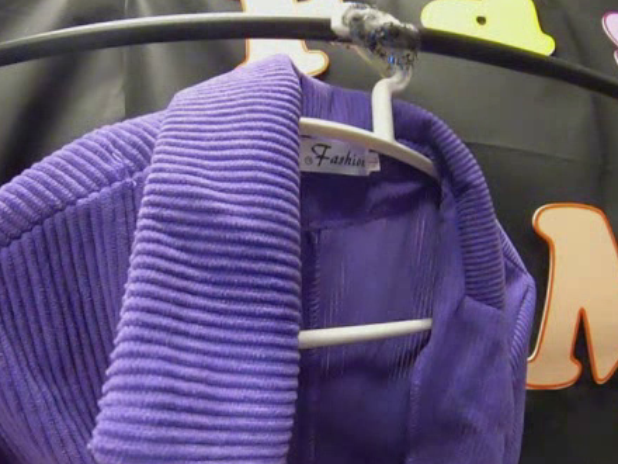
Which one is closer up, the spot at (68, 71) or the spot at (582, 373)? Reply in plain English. The spot at (582, 373), I think.
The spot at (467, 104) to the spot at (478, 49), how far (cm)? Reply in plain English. Roughly 45.0 centimetres.
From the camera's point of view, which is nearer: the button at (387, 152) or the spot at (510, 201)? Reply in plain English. I'd need a view that shows the button, and this one doesn't.
